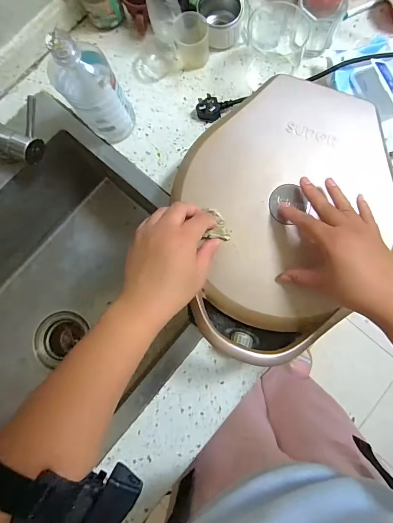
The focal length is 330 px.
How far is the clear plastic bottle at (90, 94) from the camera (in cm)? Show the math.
Endpoints: (47, 35), (131, 133)
True size ≈ 17.1 cm
Apparent size = √((131 - 47)² + (133 - 35)²) = 129 px
Distance from the camera = focal length × true size / apparent size = 330 × 17.1 / 129 = 43.7 cm
